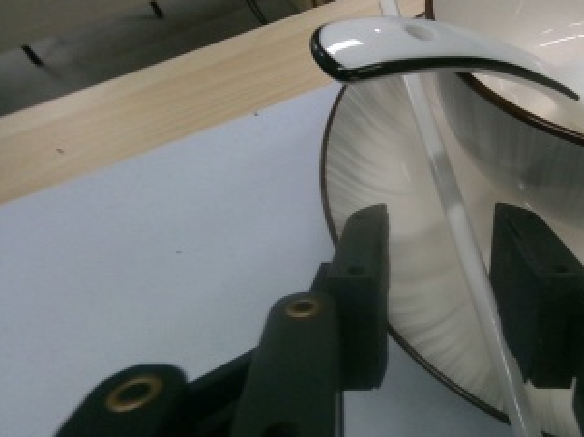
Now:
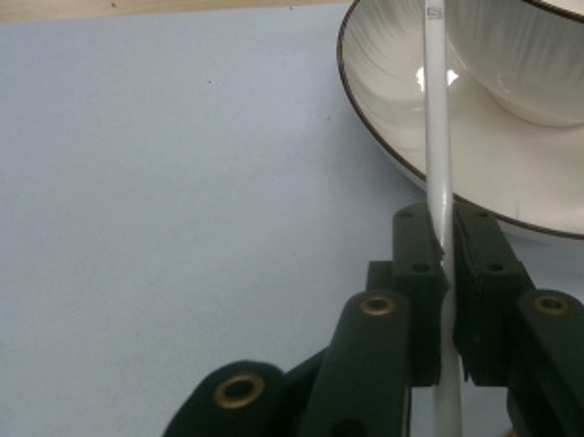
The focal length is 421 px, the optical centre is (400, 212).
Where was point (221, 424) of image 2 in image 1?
on the gripper
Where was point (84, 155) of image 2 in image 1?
[43, 408]
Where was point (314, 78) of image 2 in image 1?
[303, 212]
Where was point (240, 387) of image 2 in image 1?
on the gripper
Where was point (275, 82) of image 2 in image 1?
[257, 231]
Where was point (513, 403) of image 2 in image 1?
on the gripper
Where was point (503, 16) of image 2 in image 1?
[558, 160]
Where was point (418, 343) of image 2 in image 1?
on the gripper
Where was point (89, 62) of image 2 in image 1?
[34, 260]
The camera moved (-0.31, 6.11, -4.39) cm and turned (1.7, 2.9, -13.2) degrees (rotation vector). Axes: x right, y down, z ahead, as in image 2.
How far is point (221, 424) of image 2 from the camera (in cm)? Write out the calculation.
Same point in image 1: it moves with the camera, so can't triangulate
Estimated depth ≈ 5.0 cm
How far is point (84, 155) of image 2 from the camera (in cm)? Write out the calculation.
Same point in image 1: (43, 408)
Lens distortion: small
Without the rotation = (43, 408) rotated by (-1.7, -2.9, 13.2) degrees = (-40, 338)
Disparity in y = 338 − 155 = 183 px
Pixels from centre = 338 − 212 = 126 px
Depth = (focal length × move down − pixels from centre × move ahead) ÷ disparity = (421 × 6.11 − 126 × (-4.39)) ÷ 183 = (2572.31 − (-553.14)) ÷ 183 = 3125.45 ÷ 183 = 17.1 cm
